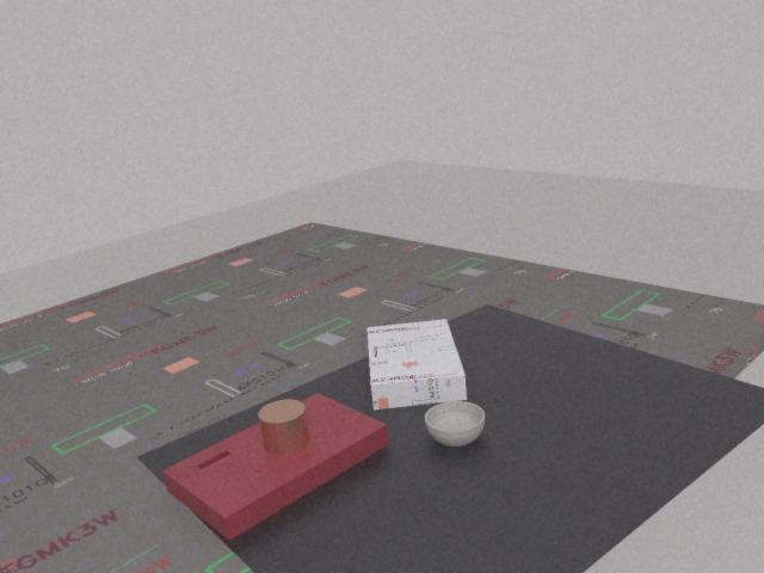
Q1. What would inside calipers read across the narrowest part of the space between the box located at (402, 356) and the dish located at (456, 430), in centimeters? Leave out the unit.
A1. 4.2

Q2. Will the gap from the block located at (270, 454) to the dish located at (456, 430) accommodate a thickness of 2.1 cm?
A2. Yep

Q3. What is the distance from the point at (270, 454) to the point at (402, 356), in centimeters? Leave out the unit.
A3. 22.7

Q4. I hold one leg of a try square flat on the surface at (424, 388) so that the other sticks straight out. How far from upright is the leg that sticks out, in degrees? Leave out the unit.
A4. 90

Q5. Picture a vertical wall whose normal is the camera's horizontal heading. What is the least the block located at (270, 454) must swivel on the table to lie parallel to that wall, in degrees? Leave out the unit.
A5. 43

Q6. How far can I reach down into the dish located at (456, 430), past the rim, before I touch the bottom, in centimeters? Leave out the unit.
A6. 1.8

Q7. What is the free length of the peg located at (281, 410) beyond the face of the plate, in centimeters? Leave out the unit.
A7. 3.6

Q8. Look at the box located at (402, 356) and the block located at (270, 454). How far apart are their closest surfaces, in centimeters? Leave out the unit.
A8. 3.9

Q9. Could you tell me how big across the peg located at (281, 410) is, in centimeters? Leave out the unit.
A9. 4.7

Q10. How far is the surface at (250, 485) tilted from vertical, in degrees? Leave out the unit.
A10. 90

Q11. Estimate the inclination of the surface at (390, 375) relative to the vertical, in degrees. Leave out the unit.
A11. 90

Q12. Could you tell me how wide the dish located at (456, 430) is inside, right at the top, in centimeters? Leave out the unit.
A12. 5.9

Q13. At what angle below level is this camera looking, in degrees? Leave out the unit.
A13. 20

